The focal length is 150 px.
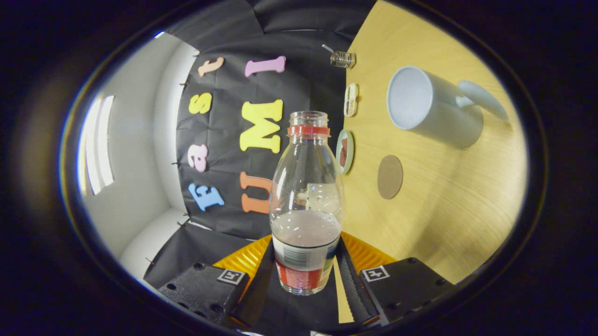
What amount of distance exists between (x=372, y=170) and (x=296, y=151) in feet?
1.083

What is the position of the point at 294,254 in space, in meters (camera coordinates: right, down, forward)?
(-0.006, 0.067, 0.097)

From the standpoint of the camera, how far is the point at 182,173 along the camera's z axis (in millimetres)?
1004

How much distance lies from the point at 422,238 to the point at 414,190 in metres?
0.092

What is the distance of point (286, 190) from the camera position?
0.098 m

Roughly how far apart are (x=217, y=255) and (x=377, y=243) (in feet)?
3.630

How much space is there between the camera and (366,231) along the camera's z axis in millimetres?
361

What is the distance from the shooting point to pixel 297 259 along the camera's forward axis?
0.320 ft

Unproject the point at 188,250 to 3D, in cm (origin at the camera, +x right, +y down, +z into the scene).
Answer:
(-94.1, 72.4, 82.1)

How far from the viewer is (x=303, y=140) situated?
0.099 metres

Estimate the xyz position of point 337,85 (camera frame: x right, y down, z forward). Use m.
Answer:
(0.185, -0.551, 0.682)

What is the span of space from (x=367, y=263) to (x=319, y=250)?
0.119 feet

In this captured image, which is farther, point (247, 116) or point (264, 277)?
point (247, 116)

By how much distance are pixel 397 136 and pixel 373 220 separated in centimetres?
23.3

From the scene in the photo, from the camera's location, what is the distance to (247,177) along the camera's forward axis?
2.954 feet

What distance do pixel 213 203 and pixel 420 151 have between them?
4.117ft

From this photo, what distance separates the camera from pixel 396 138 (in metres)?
0.265

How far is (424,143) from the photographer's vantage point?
0.179 metres

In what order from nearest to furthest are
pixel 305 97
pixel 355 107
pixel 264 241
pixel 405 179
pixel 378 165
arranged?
1. pixel 264 241
2. pixel 405 179
3. pixel 378 165
4. pixel 355 107
5. pixel 305 97

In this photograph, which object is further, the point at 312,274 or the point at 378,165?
the point at 378,165

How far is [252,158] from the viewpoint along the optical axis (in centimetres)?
87.1

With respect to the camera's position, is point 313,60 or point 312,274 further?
point 313,60

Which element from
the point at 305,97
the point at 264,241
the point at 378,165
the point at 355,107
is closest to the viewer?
the point at 264,241
